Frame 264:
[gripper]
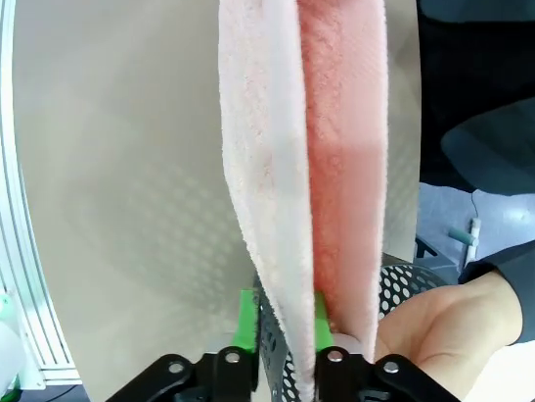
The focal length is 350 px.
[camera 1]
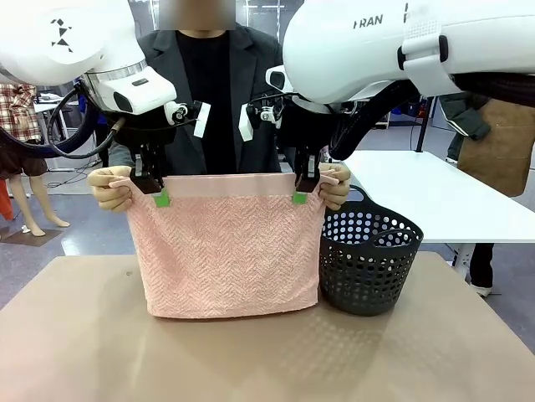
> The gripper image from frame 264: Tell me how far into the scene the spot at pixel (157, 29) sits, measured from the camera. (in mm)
Roughly 400 mm
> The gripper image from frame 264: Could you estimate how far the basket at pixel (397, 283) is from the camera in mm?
Roughly 358 mm
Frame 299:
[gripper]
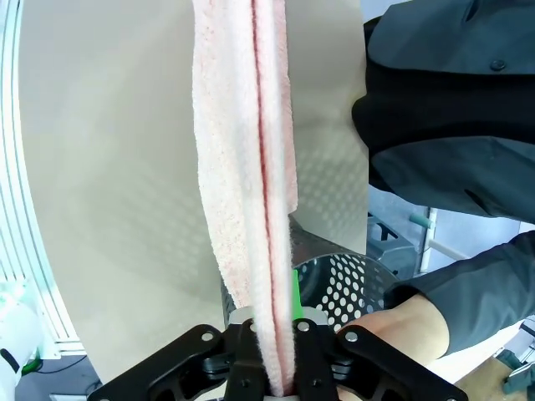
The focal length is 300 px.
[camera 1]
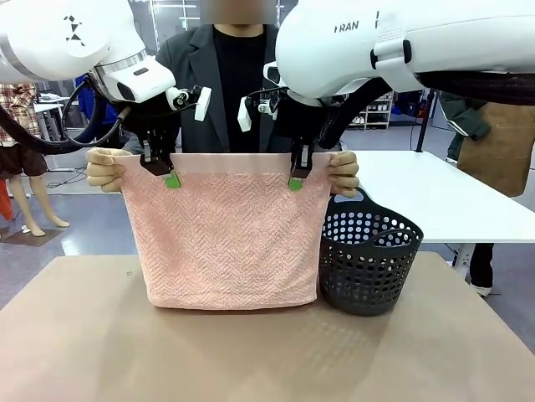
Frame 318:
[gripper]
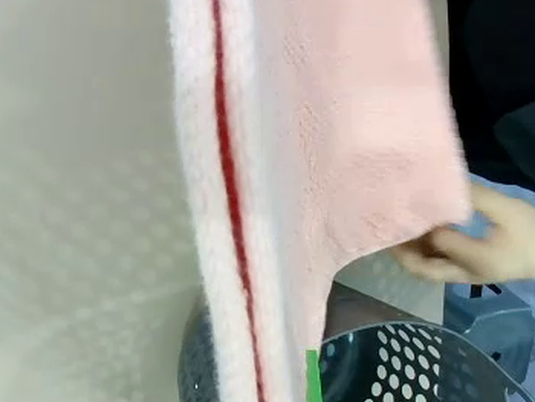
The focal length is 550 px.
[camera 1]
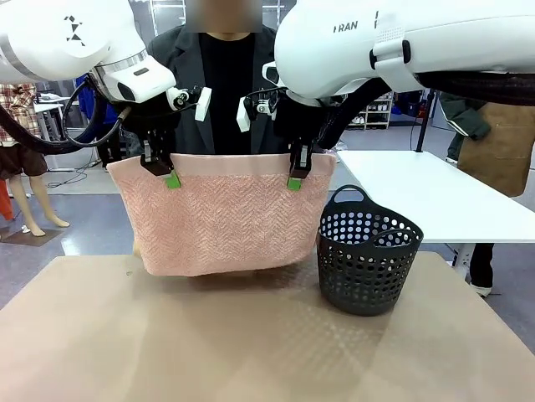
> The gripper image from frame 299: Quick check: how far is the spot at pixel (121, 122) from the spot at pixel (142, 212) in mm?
Roughly 143 mm
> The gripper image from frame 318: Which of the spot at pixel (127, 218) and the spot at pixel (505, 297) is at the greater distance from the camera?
The spot at pixel (505, 297)
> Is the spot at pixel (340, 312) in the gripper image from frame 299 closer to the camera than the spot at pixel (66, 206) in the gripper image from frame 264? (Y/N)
N
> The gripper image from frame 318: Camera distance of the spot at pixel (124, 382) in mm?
Roughly 493 mm
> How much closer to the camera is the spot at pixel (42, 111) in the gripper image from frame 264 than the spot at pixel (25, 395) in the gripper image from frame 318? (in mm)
83 mm
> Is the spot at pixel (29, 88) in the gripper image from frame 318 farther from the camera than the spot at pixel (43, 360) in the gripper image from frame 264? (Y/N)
N
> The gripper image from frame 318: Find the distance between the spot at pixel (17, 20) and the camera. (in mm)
Roughly 403 mm
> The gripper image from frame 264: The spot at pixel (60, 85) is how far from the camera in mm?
Roughly 382 mm
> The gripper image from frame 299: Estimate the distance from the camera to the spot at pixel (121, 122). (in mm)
Roughly 401 mm
